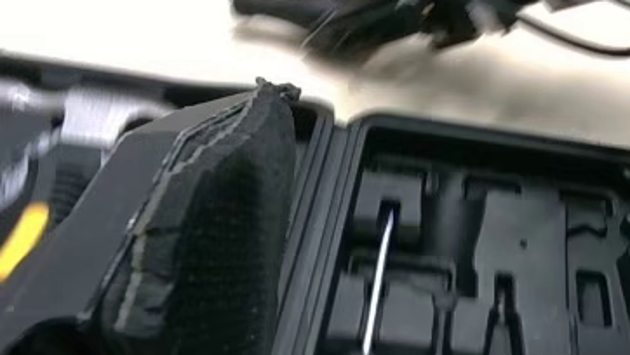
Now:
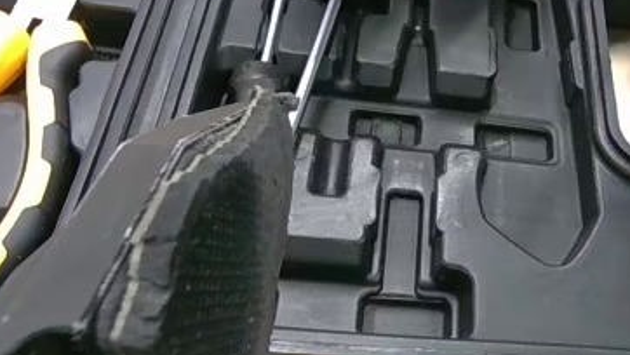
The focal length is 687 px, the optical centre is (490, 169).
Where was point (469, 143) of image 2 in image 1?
out of view
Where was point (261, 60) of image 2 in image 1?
[364, 349]
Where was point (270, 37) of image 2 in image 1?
[370, 327]
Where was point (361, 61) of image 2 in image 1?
[453, 348]
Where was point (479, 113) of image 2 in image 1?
out of view
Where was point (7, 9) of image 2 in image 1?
hidden
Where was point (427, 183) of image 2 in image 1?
out of view
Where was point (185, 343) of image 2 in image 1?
on the gripper
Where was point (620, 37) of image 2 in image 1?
out of view
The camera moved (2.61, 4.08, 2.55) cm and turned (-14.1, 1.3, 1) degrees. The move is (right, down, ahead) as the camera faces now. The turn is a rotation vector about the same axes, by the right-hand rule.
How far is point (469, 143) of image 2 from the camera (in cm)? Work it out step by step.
Same point in image 1: out of view, so can't triangulate
Depth ≈ 24.3 cm
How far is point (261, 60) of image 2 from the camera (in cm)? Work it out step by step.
Same point in image 1: (364, 349)
Lens distortion: small
With the camera's turn undone = (364, 349) rotated by (14.1, -1.3, -1) degrees = (354, 179)
Disparity in y = 179 − 60 = 119 px
Pixels from centre = 179 − 169 = 10 px
Depth = (focal length × move down − pixels from centre × move ahead) / disparity = (687 × 4.08 − 10 × 2.55) / 119 = (2802.96 − 25.5) / 119 = 2777.46 / 119 = 23.3 cm
